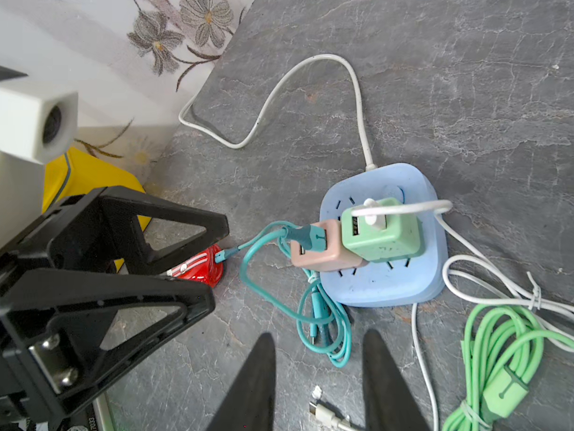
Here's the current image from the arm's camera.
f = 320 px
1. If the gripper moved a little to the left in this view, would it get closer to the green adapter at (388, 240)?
no
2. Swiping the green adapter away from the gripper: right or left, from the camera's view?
right
